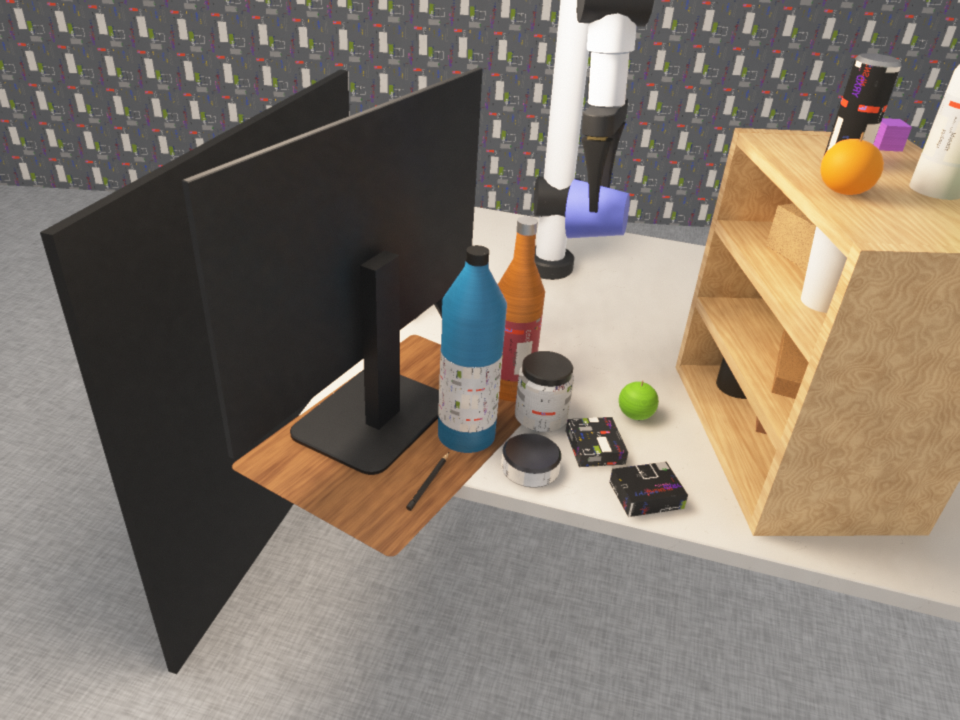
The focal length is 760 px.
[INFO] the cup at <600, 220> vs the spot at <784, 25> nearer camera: cup at <600, 220>
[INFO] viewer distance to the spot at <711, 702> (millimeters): 1614
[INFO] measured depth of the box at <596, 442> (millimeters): 1132
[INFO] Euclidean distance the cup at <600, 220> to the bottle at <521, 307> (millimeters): 172
